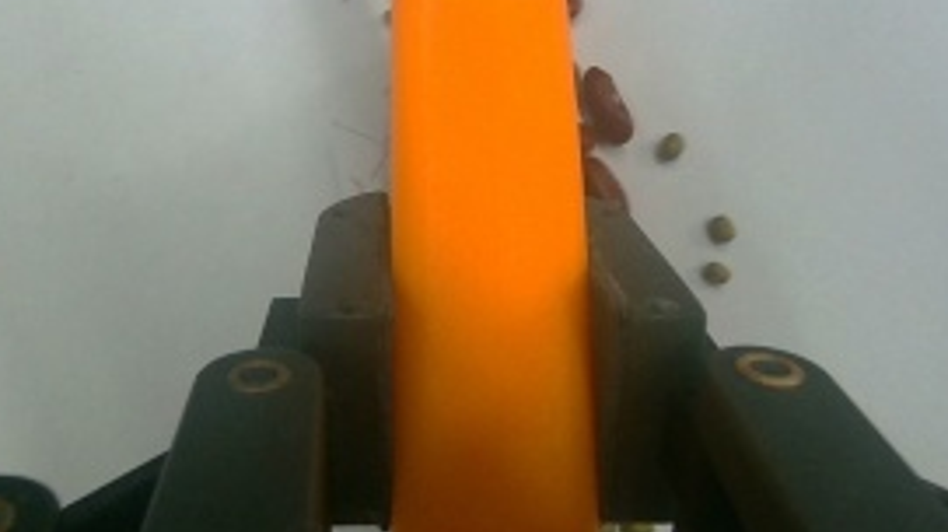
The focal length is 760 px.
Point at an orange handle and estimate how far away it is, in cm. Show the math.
Location: (491, 400)
Edges: (393, 266), (585, 266)
Apparent size = 585 − 393 = 192 px
True size ≈ 2.1 cm
Depth = focal length × true size ÷ apparent size = 760 × 2.1 ÷ 192 = 8.3 cm
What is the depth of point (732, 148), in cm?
15.8
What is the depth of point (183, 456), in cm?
6.0
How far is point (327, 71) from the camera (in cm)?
16.4
